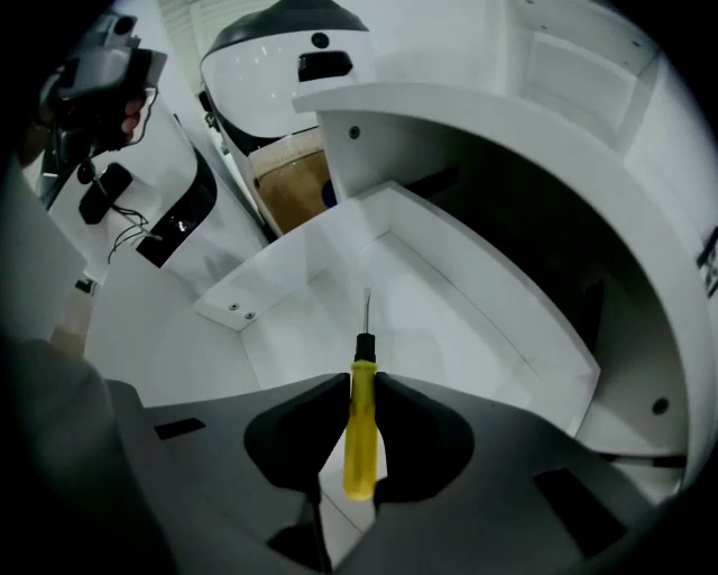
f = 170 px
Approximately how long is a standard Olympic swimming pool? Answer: 50 metres
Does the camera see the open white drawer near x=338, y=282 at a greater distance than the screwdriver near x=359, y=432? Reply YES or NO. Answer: YES
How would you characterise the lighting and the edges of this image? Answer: The lighting is somewhat dim and cool, and the corners of the image fade to black.
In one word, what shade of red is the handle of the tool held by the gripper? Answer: Yellow; the handle is not red.
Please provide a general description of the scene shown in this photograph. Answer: A gripper holds a screwdriver above an open, empty white drawer that extends from a curved white unit. Behind it are white and black pieces of equipment and a brown object. At the upper left, part of a person's hand can be seen holding a dark grey device.
